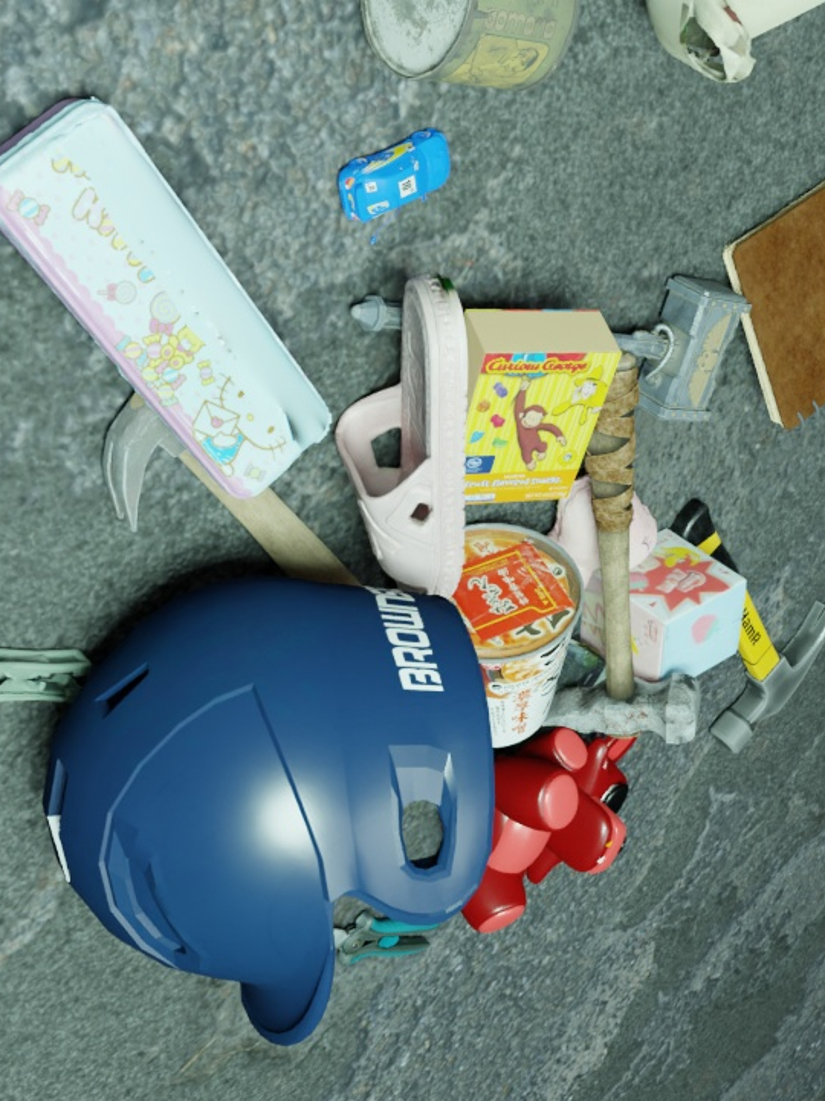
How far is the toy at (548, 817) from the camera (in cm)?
114.2
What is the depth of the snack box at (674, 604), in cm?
111.9
